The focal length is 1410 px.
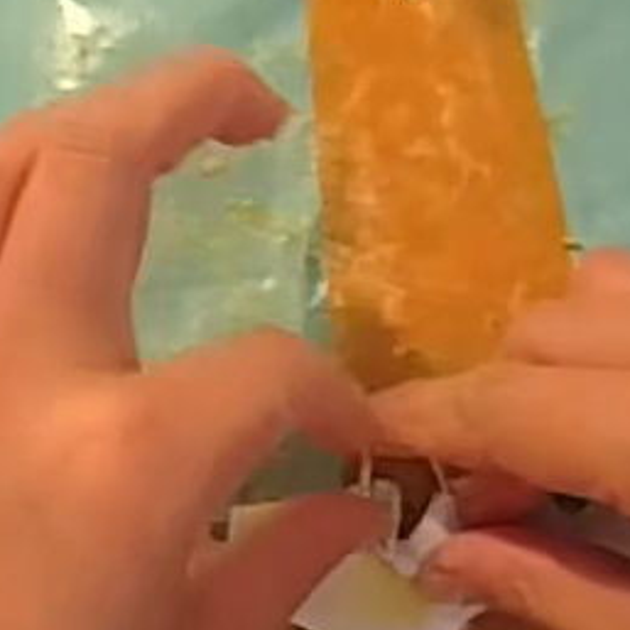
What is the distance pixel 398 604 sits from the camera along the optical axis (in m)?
0.289

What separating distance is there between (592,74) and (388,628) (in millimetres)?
126

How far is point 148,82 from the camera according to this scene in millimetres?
221

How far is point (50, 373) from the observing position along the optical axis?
21.1cm

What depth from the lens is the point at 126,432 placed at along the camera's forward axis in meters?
0.205

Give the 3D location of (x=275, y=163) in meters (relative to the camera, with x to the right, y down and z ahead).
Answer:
(-0.009, -0.033, 0.306)

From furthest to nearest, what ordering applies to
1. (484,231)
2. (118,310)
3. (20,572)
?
1. (484,231)
2. (118,310)
3. (20,572)

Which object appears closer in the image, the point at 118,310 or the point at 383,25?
the point at 118,310

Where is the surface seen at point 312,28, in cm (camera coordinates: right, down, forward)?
(-0.1, -6.3, 30.8)

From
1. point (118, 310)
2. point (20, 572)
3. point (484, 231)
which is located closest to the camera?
point (20, 572)

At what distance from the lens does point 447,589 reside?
0.279 meters

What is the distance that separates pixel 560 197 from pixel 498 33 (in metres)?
0.040

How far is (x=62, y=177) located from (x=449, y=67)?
11.8 cm

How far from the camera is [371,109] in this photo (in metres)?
0.306

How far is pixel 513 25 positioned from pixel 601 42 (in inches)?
0.78

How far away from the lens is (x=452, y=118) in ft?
0.999

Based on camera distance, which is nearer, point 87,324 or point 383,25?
point 87,324

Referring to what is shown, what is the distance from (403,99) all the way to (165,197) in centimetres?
5.6

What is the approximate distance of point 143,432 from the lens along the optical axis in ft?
0.678

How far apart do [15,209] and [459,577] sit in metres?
0.115

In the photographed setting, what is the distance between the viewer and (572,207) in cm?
30.4

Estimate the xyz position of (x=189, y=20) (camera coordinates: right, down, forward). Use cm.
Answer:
(-2.7, -6.4, 30.6)

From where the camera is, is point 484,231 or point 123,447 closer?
point 123,447
